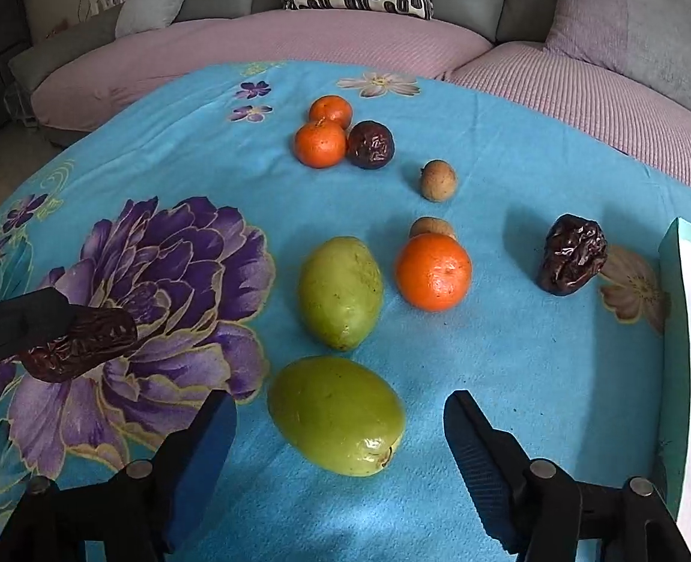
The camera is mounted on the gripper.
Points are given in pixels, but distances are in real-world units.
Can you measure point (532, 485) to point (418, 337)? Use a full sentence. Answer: Point (418, 337) lies at a distance from point (532, 485) of about 96 millimetres.
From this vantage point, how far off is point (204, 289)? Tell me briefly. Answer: The camera is separated from point (204, 289) by 177 millimetres.
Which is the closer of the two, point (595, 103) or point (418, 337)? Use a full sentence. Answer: Out of point (595, 103) and point (418, 337), closest to the camera is point (418, 337).
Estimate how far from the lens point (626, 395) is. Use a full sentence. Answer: From the viewpoint of this photo, point (626, 395) is 130 millimetres away.
